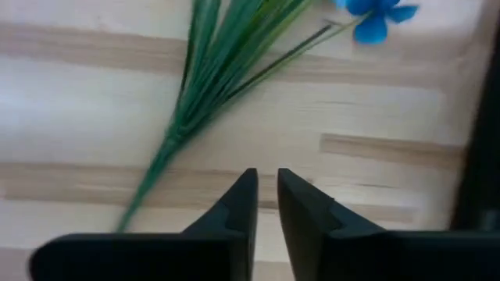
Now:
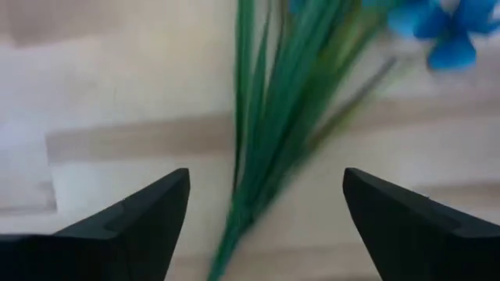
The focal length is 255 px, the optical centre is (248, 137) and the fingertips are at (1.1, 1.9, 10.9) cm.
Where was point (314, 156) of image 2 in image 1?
[248, 96]
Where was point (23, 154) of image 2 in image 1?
out of view
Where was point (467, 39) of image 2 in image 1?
[383, 20]
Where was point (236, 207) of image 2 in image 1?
[175, 124]
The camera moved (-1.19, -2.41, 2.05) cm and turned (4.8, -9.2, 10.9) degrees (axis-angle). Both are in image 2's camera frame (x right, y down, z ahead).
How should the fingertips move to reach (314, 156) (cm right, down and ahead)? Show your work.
In image 1: (248, 96)
Lens distortion: small
With the camera's turn undone = (248, 96) rotated by (-4.8, 9.2, -10.9) degrees = (283, 114)
Shift in y = 114 - 156 = -42 px
Pixels from centre = 114 - 137 = -23 px
Depth = (focal length · move down - pixels from centre · move ahead) / shift = (255 · (-2.41) - (-23) · 2.05) / (-42) = (-614.55 - (-47.15)) / (-42) = -567.4 / (-42) = 13.5 cm
Right of the camera = (x - centre x) · depth / focal length = (314 - 248) · 13.5 / 255 = 3.5 cm
Down from the camera = (y - centre y) · depth / focal length = (156 - 137) · 13.5 / 255 = 1.0 cm
From the fingertips = (right, down, depth) - fingertips = (3.5, 1.0, 13.5) - (1.1, 1.9, 10.9) = (2.4, -0.9, 2.6) cm
Would the fingertips close on that exact spot? no
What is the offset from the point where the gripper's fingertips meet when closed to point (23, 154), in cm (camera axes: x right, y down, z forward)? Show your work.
In image 1: out of view, so can't triangulate
Estimated depth ≈ 14.0 cm
Right of the camera ≈ -12.6 cm
Down from the camera ≈ 1.0 cm
From the fingertips = (right, down, depth) - fingertips = (-12.6, 1.0, 14.0) - (1.1, 1.9, 10.9) = (-13.7, -0.9, 3.1) cm
Would the fingertips close on that exact spot? no
